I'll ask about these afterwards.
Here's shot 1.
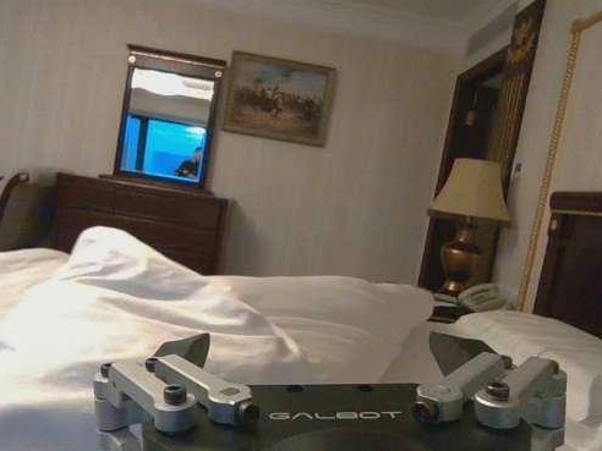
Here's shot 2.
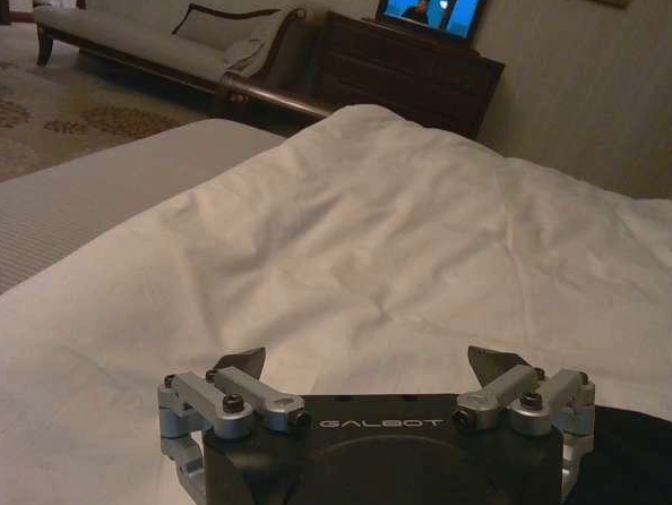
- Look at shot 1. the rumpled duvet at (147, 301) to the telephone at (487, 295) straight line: 198 centimeters.
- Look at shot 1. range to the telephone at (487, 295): 226 centimeters.
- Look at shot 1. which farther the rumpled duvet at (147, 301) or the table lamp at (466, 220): The table lamp.
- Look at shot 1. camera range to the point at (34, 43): 358 centimeters.
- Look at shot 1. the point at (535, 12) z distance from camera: 265 centimeters.
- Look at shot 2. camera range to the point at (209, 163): 117 centimeters.
